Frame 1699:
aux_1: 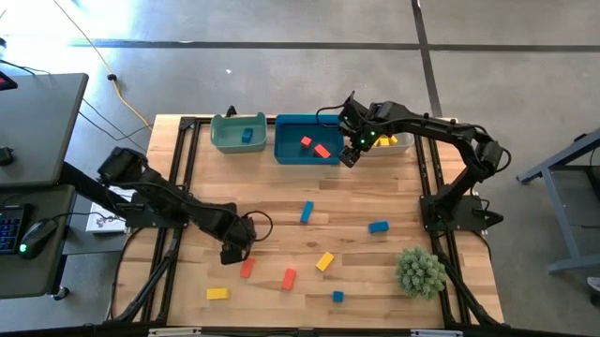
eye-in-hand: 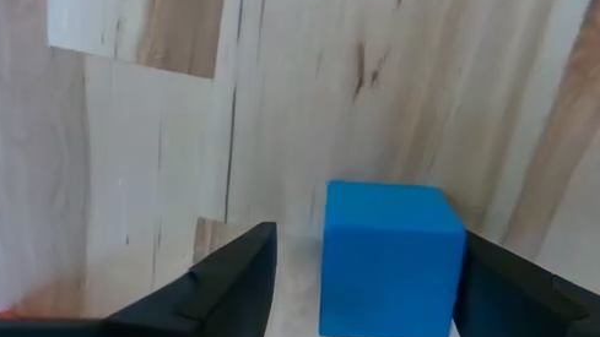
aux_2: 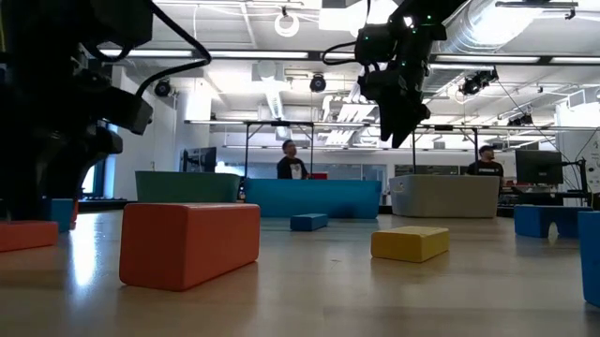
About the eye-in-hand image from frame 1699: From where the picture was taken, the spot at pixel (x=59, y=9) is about ten centimetres away.
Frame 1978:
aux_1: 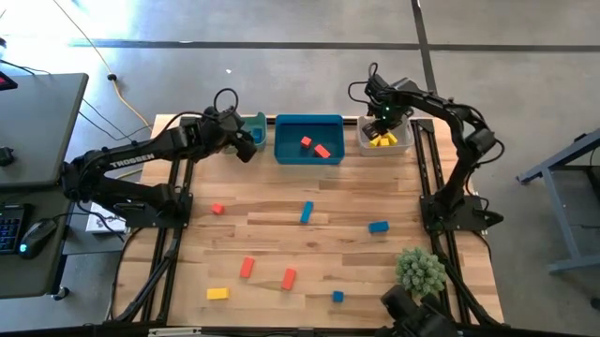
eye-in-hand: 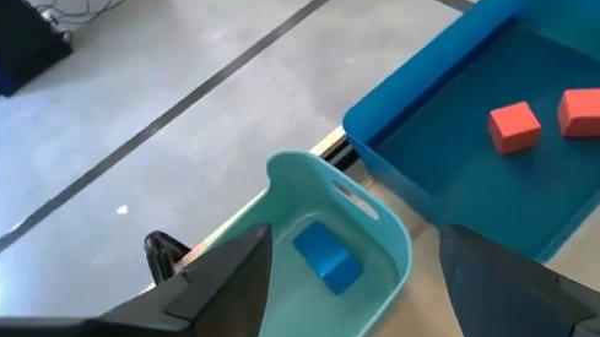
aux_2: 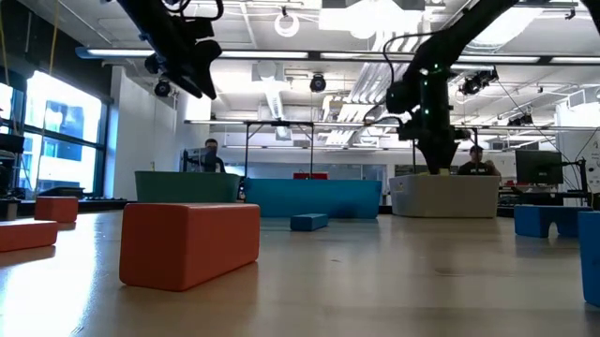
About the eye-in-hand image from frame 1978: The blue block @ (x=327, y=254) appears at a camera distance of thirty-two centimetres.
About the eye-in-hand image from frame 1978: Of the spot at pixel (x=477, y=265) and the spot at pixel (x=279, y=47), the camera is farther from the spot at pixel (x=279, y=47).
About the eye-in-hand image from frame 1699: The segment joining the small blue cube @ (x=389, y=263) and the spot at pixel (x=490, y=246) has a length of two centimetres.
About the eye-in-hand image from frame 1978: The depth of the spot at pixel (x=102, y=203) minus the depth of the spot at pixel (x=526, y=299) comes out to one hundred fifty-eight centimetres.
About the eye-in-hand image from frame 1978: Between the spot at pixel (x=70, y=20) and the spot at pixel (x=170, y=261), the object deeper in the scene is the spot at pixel (x=70, y=20).
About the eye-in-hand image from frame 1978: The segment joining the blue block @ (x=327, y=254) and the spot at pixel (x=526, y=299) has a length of twenty-six centimetres.
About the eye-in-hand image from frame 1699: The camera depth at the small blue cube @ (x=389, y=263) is nine centimetres.
